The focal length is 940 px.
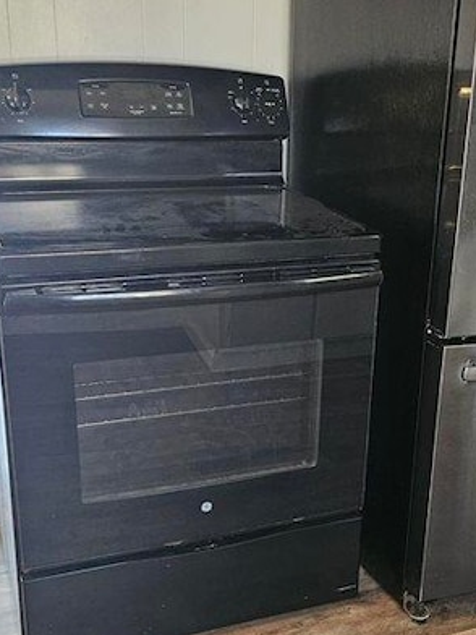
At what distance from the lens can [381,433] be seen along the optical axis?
213 centimetres

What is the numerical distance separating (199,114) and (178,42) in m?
0.20

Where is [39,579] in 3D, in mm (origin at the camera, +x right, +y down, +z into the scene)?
(-382, 508, 1848)

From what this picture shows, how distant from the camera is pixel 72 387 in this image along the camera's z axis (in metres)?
1.75

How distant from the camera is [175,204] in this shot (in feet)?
6.66

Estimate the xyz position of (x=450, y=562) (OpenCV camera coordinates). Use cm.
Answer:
(47, 54, 202)

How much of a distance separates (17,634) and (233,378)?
0.76 meters

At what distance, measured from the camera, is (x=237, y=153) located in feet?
7.41

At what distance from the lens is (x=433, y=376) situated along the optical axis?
6.21 feet

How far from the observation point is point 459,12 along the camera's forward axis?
5.62ft

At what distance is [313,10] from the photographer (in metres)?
2.26

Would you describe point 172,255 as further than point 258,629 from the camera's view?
No

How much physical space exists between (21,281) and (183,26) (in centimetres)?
90

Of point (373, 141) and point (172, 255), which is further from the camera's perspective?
point (373, 141)

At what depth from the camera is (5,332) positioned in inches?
66.4

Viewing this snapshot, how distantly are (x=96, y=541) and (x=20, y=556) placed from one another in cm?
14

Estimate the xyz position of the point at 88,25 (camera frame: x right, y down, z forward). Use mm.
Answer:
(-328, -648, 2197)

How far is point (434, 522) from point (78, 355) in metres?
0.84

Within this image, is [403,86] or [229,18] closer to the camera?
[403,86]

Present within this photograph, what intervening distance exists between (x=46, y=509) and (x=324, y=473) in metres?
0.58

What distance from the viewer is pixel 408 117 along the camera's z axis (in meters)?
1.91
